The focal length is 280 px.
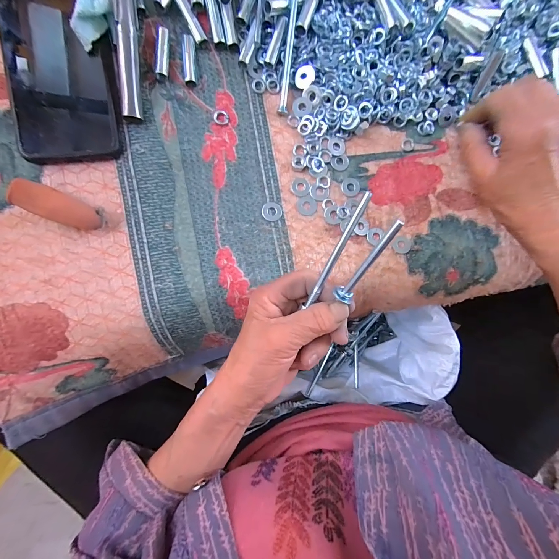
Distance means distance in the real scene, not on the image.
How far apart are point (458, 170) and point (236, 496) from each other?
0.361 m

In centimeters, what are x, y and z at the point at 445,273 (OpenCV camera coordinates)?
(16.7, -0.6, 28.1)

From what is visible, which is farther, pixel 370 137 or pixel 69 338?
pixel 370 137

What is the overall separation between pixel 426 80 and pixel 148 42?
26.6 centimetres

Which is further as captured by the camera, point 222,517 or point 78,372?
point 78,372

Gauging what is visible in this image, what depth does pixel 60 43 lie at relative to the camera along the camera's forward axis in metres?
0.233

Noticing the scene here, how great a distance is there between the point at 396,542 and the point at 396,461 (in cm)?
4.7

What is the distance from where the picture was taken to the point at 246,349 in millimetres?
211

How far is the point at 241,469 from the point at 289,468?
4.3 centimetres

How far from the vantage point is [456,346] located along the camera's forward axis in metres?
0.348

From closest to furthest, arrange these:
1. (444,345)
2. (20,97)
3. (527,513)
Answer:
(527,513), (20,97), (444,345)

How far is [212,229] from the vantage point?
258mm

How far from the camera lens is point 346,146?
0.278 meters

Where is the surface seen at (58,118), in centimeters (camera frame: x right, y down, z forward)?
(-18.2, -13.3, 22.9)

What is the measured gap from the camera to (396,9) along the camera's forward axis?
253 mm

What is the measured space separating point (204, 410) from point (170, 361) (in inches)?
3.75

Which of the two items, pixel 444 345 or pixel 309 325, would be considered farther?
pixel 444 345

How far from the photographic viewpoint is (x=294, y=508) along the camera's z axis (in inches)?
7.79

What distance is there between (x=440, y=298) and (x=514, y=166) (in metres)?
0.136

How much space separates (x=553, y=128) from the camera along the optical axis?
0.209 metres

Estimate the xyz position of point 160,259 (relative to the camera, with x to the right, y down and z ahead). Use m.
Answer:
(-0.107, -0.018, 0.249)

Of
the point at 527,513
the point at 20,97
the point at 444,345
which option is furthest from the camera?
the point at 444,345

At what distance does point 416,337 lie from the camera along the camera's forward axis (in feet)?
1.264
